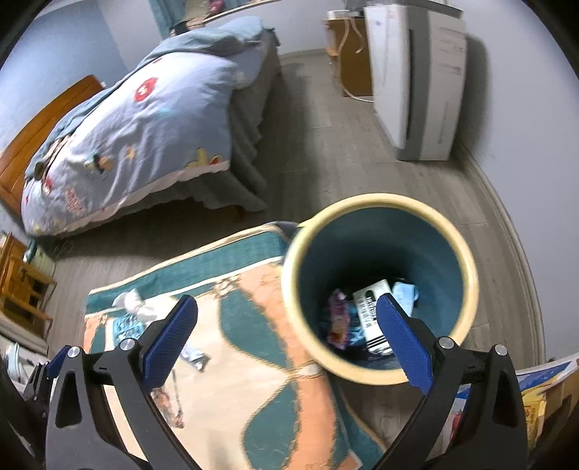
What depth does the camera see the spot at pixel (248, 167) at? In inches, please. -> 22.5 inches
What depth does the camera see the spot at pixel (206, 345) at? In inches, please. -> 10.9 inches
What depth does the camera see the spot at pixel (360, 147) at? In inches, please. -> 31.3 inches
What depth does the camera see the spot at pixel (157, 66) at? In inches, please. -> 14.9 inches
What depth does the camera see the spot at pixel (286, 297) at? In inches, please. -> 10.2 inches
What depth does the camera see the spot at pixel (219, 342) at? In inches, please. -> 10.8 inches
